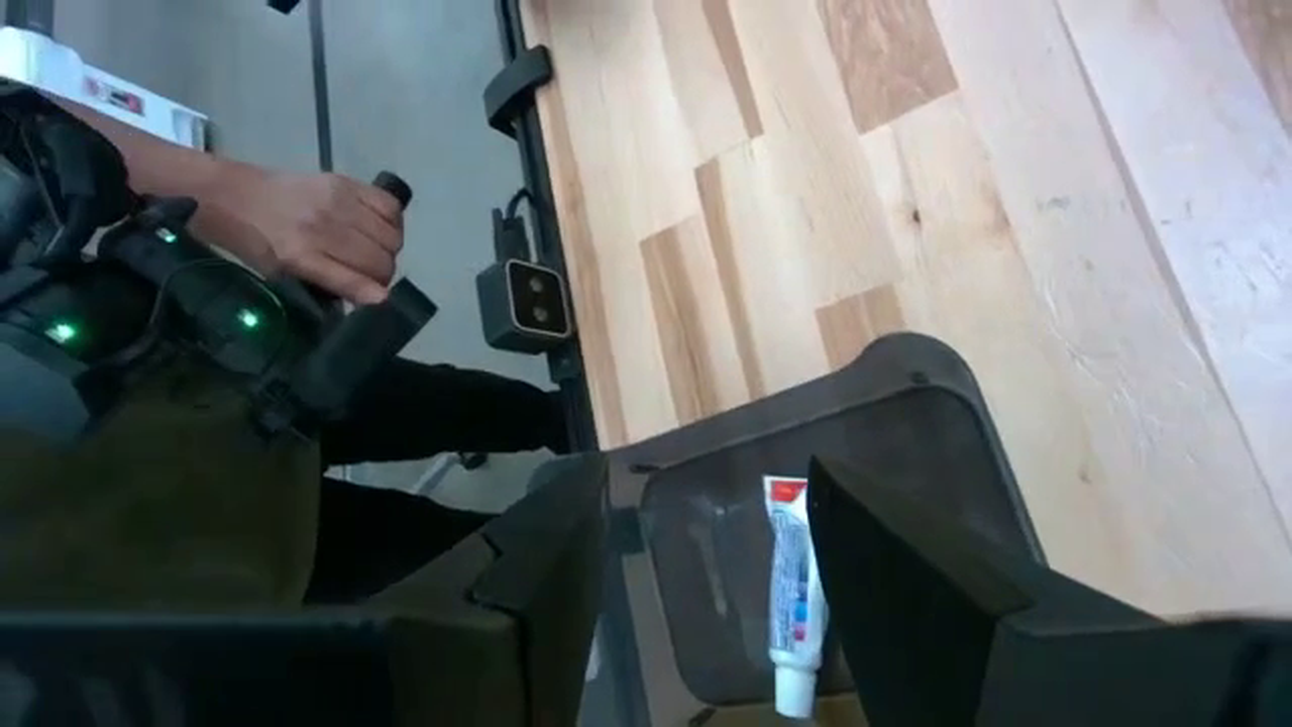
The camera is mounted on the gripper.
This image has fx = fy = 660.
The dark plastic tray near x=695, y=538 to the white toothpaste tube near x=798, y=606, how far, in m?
0.070 m
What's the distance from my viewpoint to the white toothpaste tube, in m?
0.286 m
